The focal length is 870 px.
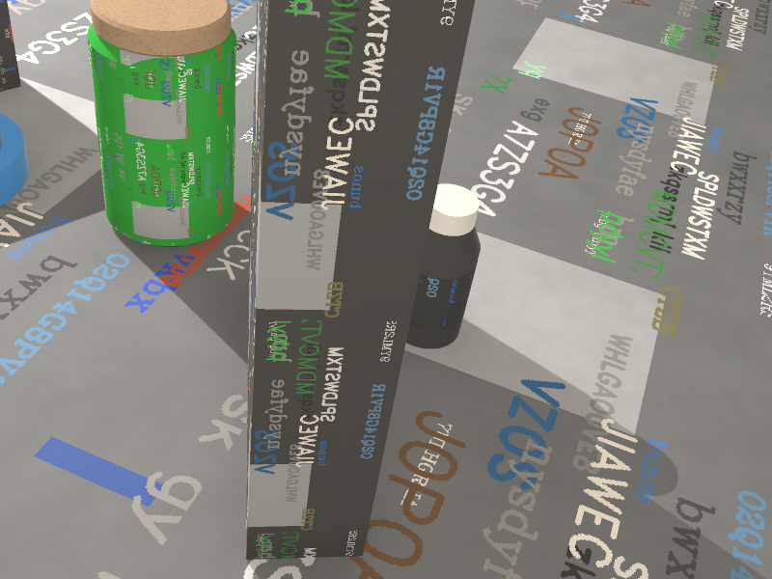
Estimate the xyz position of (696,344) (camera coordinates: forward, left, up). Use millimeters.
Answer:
(549, -196, -34)

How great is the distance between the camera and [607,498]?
1.477 ft

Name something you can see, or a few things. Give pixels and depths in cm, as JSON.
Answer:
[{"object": "jar", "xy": [165, 116], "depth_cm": 48.5}]

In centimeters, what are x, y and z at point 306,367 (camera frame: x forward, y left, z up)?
(31.6, 2.9, -2.8)

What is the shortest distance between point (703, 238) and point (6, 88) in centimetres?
53.5

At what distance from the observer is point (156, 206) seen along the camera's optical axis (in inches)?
20.65

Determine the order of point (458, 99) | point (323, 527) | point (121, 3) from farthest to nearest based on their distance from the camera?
point (458, 99)
point (121, 3)
point (323, 527)

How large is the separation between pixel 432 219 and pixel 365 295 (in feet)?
0.58

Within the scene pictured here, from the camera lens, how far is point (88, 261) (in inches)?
21.02

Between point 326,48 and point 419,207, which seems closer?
point 326,48

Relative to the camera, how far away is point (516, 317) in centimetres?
54.7

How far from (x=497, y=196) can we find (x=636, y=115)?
20.3 cm

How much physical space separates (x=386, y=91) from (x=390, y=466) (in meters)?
0.25

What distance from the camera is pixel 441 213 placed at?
0.46m

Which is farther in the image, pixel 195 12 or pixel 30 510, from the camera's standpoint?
pixel 195 12

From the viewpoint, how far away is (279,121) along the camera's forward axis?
0.810ft

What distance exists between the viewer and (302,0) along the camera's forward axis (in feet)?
0.73

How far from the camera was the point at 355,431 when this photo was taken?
34.4cm
